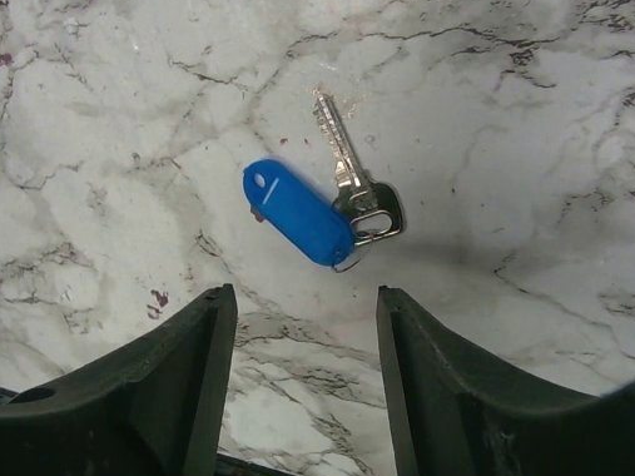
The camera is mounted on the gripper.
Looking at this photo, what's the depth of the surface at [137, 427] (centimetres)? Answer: ~7.5 cm
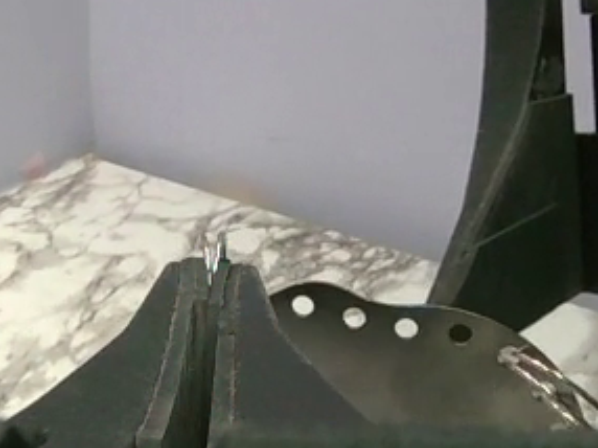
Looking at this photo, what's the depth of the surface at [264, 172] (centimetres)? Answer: ~93.2 cm
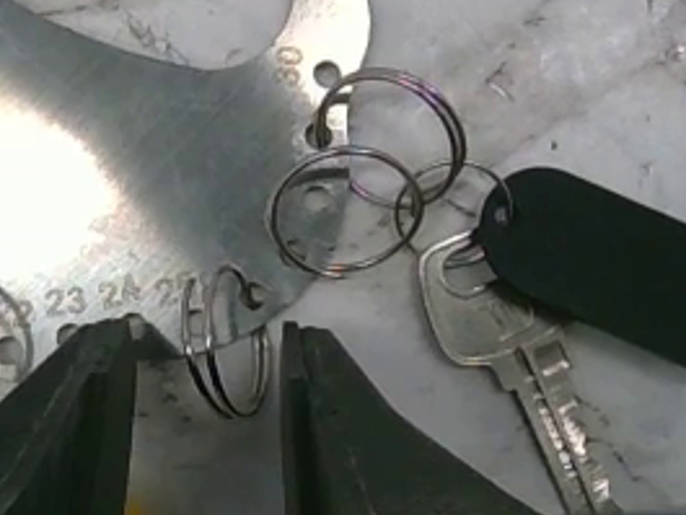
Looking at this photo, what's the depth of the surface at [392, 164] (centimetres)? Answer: ~16.1 cm
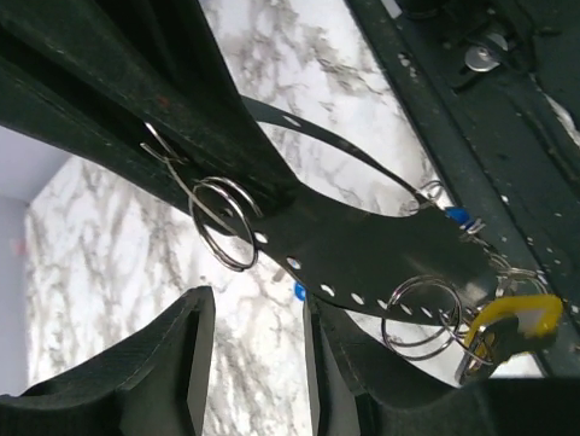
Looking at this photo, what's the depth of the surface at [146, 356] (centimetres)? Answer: ~9.0 cm
